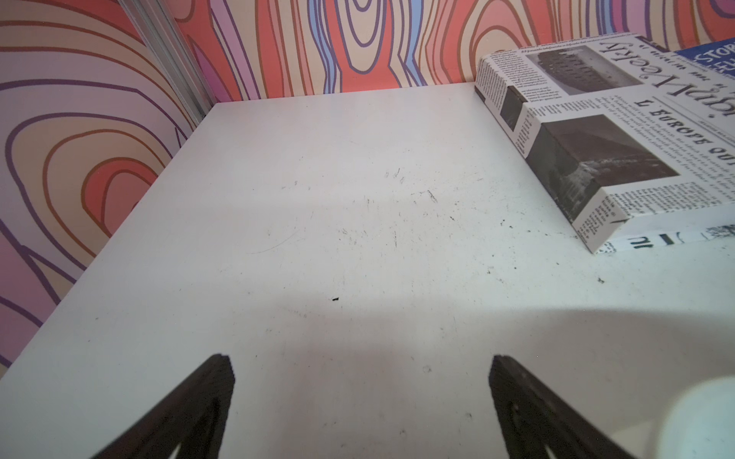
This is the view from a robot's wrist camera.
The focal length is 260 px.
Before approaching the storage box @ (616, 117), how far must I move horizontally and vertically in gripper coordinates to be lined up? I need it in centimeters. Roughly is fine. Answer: right 21, then up 7
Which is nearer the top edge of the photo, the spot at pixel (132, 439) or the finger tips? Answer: the finger tips
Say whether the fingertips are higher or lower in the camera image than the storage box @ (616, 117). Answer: lower
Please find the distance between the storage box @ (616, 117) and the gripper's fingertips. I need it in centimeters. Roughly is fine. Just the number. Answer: 28
